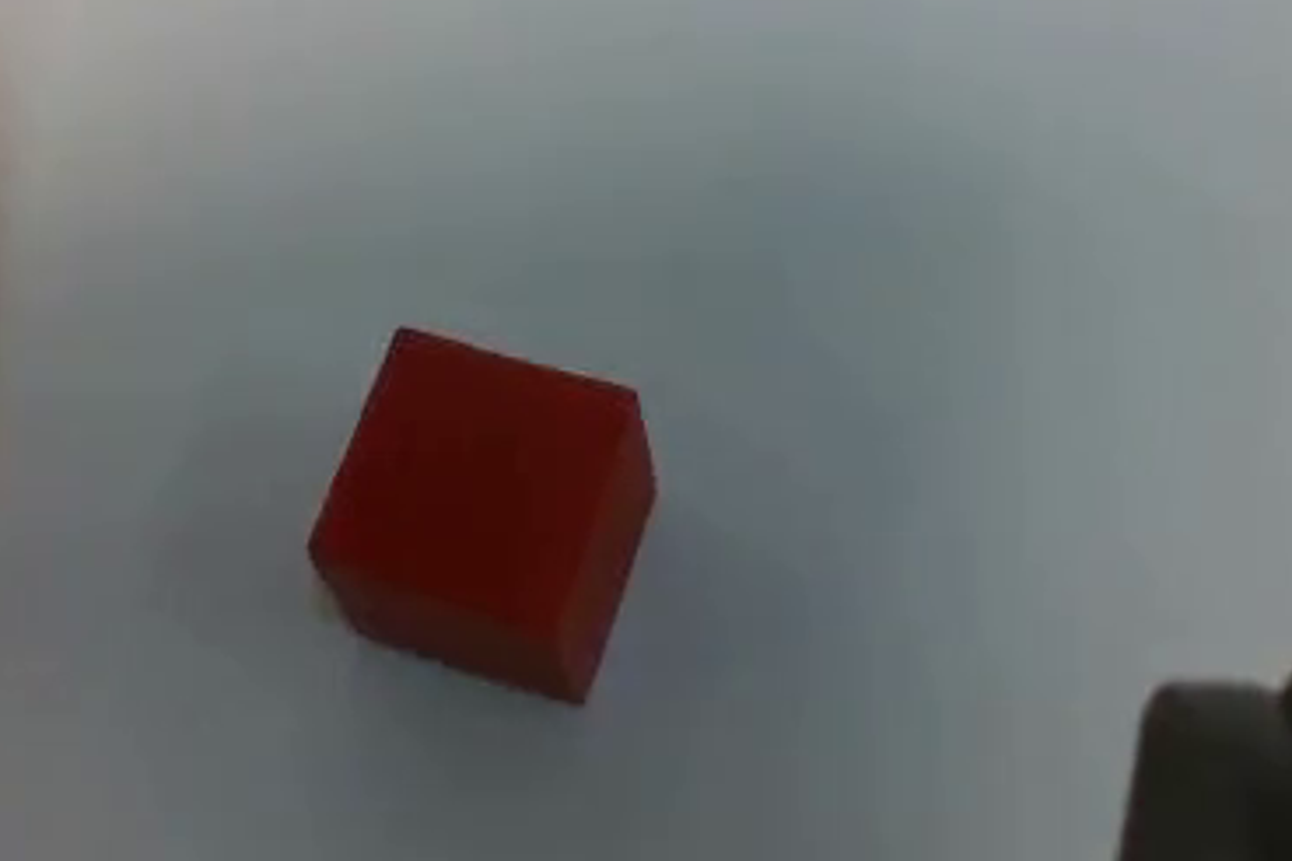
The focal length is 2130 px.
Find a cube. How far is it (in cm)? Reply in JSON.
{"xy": [484, 509], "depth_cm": 39.1}
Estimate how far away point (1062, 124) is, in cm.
46.4
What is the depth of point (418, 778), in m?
0.421
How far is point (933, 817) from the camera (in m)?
0.401
